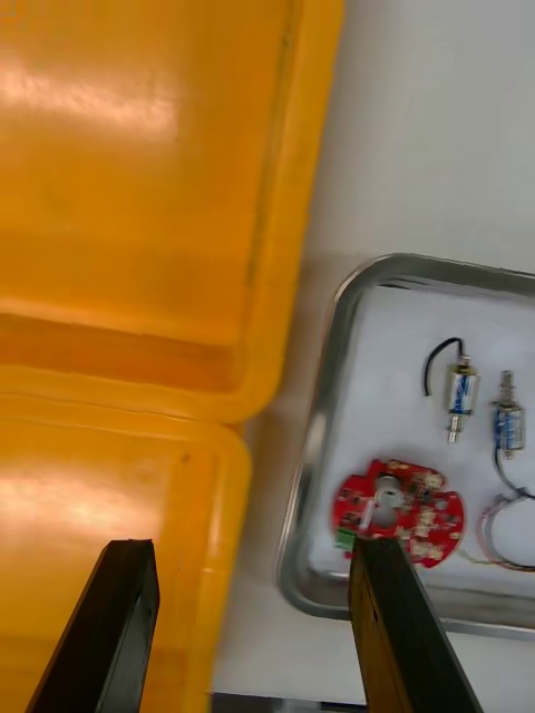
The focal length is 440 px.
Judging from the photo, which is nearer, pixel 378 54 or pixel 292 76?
pixel 292 76

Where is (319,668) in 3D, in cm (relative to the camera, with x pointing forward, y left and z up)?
(36.3, -5.2, -27.1)

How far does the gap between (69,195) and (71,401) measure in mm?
120

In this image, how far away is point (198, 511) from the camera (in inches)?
12.39

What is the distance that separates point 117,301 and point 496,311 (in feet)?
0.775

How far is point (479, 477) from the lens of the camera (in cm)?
30.7

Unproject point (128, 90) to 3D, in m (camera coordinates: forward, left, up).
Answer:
(0.236, 0.070, 0.139)

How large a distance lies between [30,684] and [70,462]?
21.1cm

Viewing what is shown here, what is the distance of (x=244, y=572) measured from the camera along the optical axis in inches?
13.16

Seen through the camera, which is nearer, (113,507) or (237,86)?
(237,86)

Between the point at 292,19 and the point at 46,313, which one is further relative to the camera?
the point at 46,313

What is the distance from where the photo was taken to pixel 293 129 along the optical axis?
18.3cm

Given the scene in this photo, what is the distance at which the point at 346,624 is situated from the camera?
1.147ft

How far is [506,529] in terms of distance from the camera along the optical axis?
319 mm

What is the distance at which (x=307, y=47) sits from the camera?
174 mm

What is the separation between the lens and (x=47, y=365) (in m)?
0.219

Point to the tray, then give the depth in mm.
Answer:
(317,446), 271 mm

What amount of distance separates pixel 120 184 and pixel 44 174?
0.144 feet
